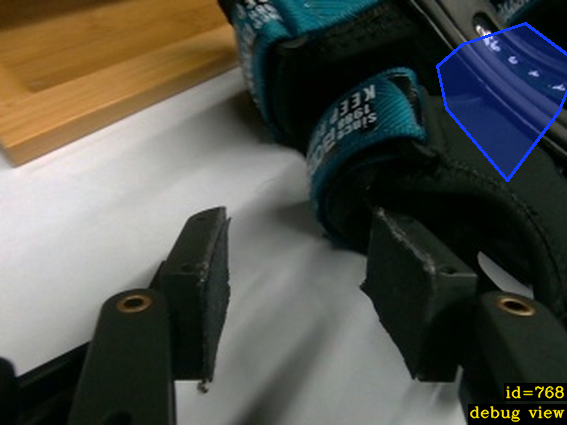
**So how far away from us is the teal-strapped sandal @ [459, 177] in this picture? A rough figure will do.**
0.09 meters

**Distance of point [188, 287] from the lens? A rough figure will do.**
0.07 meters

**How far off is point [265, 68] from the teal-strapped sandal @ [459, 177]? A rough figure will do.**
0.07 meters

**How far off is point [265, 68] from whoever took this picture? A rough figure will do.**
0.12 meters

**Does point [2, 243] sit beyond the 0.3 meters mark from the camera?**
no

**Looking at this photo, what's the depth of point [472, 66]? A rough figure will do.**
0.10 meters

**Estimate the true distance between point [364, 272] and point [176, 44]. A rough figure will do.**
0.13 meters

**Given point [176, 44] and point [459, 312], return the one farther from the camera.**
point [176, 44]

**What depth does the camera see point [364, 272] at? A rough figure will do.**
0.14 meters

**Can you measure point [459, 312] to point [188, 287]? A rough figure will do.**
0.05 meters

